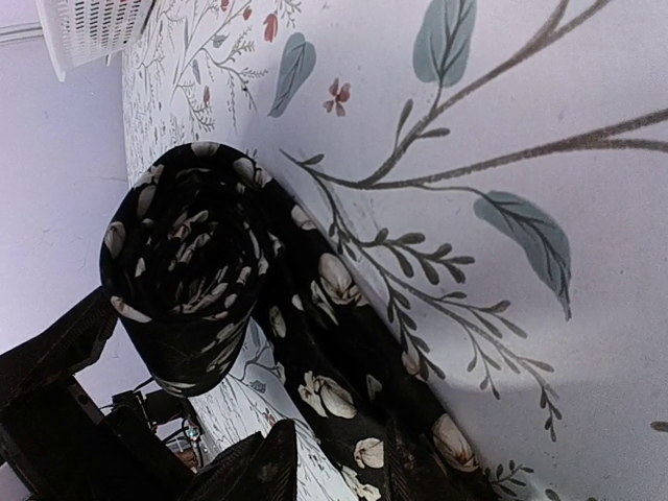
Align with the white basket located at <85, 30>: left or right?
1. left 2. right
1
To aim the TCP right at the white basket located at <85, 30>, is that up or down in the image?
1. up 2. down
1
How far away does the white basket located at <85, 30> sit from the point where this was shot?
1. 23.8 cm 2. 13.2 cm
1
